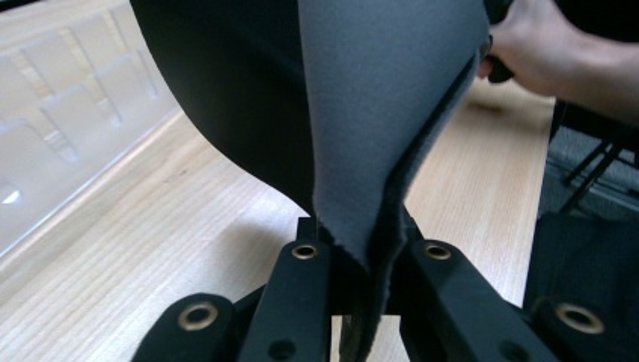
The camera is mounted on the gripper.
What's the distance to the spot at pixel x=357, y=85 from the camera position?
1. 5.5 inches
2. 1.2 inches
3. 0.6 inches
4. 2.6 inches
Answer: 4. 2.6 inches
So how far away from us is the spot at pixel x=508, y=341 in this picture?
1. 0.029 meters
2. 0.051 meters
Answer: 2. 0.051 meters
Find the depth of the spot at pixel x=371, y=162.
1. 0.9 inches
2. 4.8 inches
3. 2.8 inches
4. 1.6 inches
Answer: 3. 2.8 inches
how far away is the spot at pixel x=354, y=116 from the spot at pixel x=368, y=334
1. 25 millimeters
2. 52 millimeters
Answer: 2. 52 millimeters
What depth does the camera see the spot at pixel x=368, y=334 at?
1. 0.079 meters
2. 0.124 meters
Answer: 1. 0.079 meters
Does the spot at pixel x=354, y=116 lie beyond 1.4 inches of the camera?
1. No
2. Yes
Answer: 2. Yes
